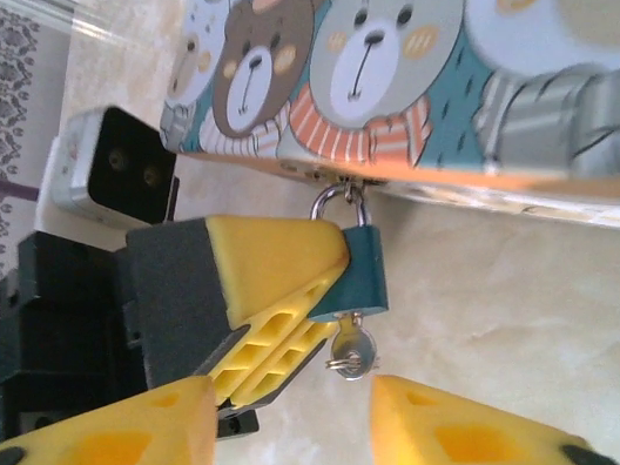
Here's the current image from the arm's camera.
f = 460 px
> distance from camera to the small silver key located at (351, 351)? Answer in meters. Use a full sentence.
In this image, the depth of the small silver key located at (351, 351) is roughly 0.13 meters.
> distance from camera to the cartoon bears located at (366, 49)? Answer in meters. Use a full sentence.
In this image, the depth of the cartoon bears located at (366, 49) is roughly 0.11 meters.
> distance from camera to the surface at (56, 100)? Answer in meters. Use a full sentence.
In this image, the depth of the surface at (56, 100) is roughly 0.72 meters.
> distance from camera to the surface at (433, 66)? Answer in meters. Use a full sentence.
In this image, the depth of the surface at (433, 66) is roughly 0.09 meters.
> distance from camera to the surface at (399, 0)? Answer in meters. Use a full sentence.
In this image, the depth of the surface at (399, 0) is roughly 0.10 meters.
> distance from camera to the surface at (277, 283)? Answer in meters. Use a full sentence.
In this image, the depth of the surface at (277, 283) is roughly 0.12 meters.
